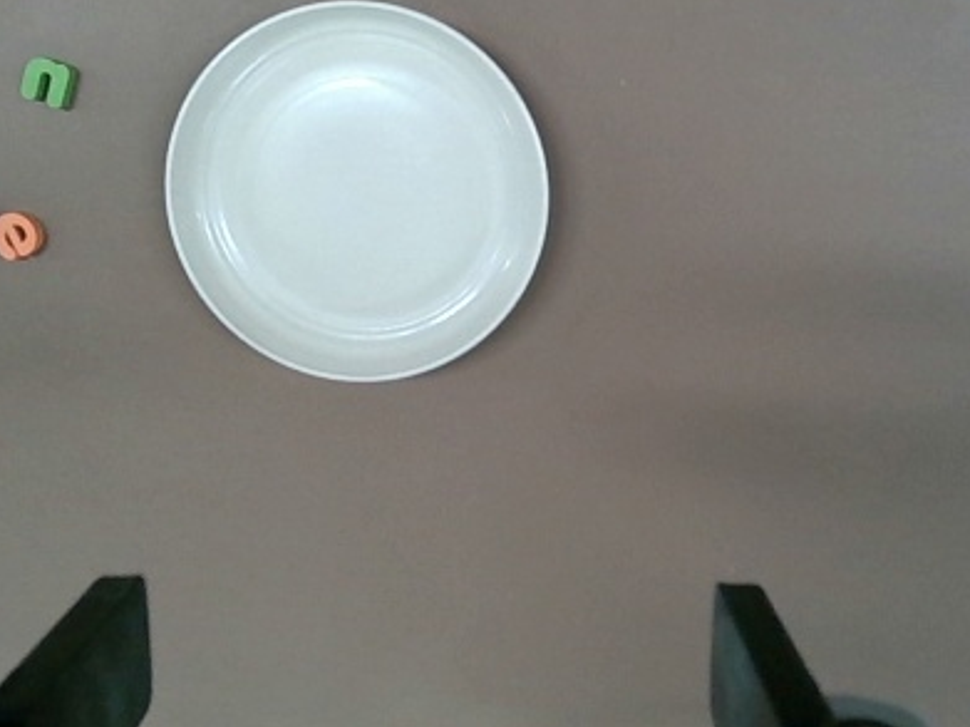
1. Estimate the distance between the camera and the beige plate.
51.5 centimeters
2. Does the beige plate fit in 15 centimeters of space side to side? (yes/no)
no
